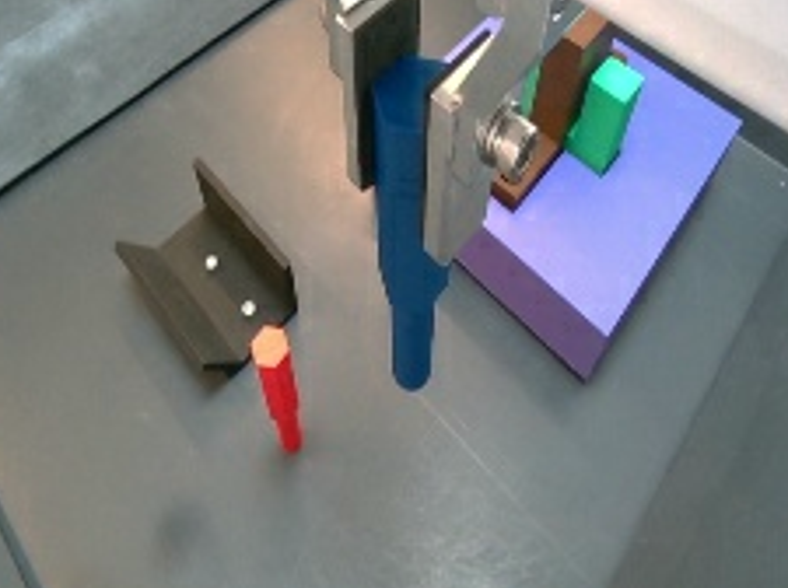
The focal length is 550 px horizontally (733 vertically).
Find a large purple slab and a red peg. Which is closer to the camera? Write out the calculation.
Large purple slab: pixel (572, 264), depth: about 40.6 cm
Red peg: pixel (271, 358), depth: about 31.7 cm
Compare the depths: 31.7 < 40.6
Closer to the camera: red peg
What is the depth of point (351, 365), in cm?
43.0
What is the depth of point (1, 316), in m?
0.447
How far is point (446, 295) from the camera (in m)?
0.458
